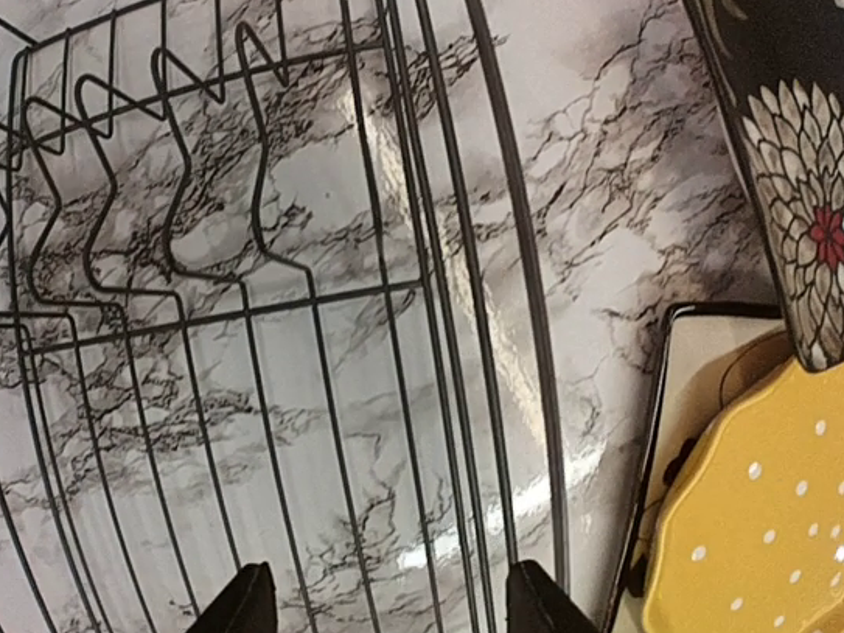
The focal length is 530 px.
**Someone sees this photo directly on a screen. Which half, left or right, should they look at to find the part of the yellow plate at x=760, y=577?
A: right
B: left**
A: right

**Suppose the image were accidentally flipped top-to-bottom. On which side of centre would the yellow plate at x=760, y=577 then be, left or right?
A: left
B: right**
B: right

